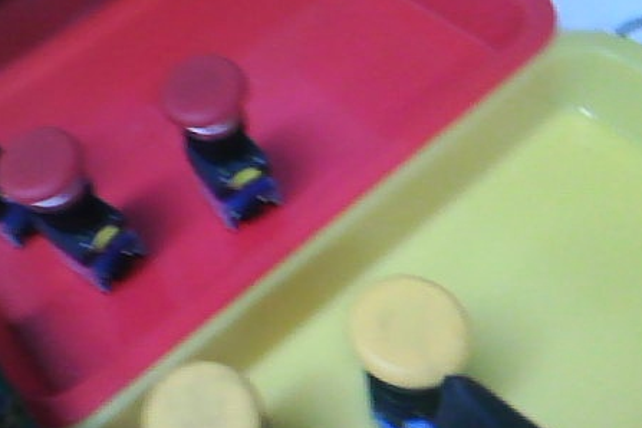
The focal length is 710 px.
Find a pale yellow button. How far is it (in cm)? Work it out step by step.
Location: (410, 326)
Edge pixels: (351, 332), (468, 332)
Apparent span = 468 - 351 = 117 px
True span ≈ 3.6 cm
Distance = focal length × true span / apparent span = 710 × 3.6 / 117 = 21.8 cm
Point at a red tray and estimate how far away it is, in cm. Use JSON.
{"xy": [368, 29], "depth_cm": 39.8}
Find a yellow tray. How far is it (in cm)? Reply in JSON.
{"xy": [540, 208], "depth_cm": 32.0}
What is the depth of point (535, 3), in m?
0.34
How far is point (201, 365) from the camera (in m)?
0.23
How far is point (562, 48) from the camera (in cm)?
32.9
